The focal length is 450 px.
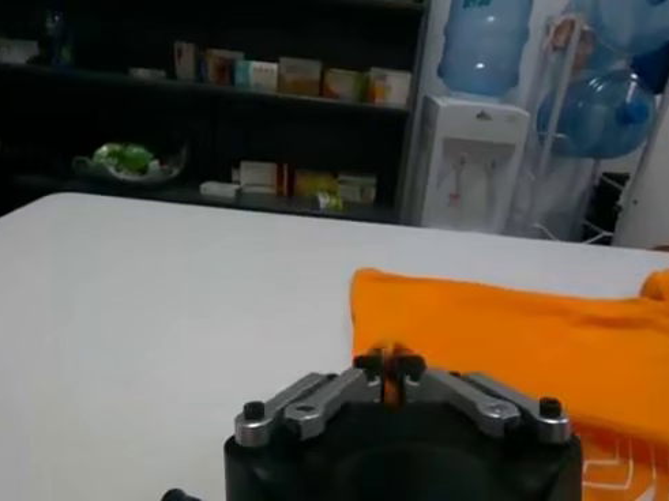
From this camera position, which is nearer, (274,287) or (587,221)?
(274,287)

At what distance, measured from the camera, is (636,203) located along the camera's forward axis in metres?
1.847

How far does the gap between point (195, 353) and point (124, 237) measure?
0.790 feet

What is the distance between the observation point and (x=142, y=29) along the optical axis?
1.679 metres

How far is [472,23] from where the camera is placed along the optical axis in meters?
1.344

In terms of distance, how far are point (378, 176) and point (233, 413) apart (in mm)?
1598

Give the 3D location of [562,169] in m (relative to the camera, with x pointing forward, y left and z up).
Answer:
(1.805, -0.952, 0.339)

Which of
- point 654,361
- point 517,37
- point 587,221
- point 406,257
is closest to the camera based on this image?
point 654,361

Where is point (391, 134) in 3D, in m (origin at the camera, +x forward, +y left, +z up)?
(1.756, -0.227, 0.458)

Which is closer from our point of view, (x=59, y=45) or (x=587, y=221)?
(x=59, y=45)

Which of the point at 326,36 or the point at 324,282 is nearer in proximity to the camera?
the point at 324,282

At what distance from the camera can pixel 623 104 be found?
4.150ft

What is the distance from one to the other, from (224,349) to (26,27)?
6.224 ft

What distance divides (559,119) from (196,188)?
131.7 centimetres

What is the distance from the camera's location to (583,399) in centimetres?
31.7

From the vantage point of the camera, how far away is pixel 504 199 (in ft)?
4.917

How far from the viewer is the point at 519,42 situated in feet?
4.512

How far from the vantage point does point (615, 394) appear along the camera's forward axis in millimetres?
326

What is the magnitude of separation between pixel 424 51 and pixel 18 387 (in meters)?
1.590

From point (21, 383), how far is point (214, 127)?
1.596m

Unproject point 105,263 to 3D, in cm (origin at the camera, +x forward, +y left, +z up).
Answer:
(47.4, 23.4, -1.3)

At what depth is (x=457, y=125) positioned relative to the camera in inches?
54.24

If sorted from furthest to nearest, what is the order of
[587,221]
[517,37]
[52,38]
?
1. [587,221]
2. [52,38]
3. [517,37]
